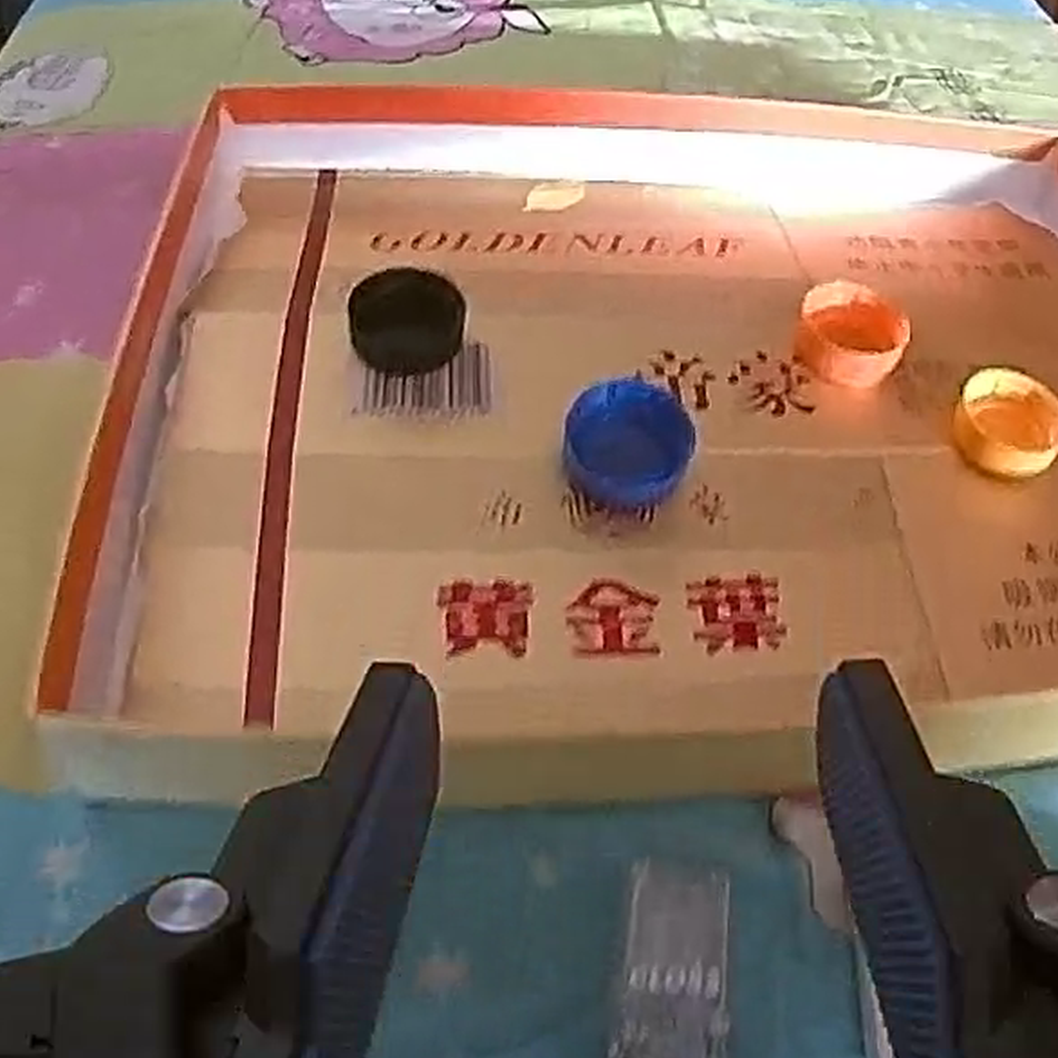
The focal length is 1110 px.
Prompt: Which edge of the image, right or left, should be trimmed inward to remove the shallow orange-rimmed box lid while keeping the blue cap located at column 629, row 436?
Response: left

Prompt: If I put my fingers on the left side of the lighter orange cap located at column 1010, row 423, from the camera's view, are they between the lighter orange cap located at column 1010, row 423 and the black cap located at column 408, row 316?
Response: yes

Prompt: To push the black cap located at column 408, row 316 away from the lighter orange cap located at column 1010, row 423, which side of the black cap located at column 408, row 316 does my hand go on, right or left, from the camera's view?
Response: right

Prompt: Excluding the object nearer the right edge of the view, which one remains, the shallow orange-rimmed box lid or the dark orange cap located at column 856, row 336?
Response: the shallow orange-rimmed box lid

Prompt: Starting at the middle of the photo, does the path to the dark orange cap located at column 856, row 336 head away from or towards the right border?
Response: towards

